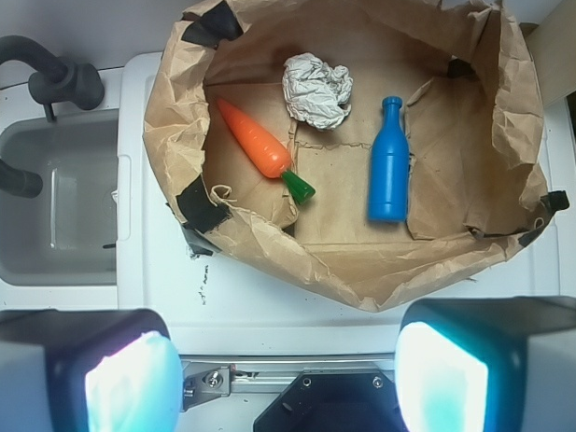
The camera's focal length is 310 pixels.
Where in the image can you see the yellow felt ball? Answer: Yellow felt ball not found.
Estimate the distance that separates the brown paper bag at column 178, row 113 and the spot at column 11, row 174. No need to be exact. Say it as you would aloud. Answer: Fifteen centimetres.
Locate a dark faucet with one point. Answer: column 57, row 80
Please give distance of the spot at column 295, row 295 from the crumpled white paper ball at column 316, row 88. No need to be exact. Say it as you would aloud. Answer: Eighteen centimetres.
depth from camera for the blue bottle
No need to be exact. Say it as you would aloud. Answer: Twenty-six centimetres.
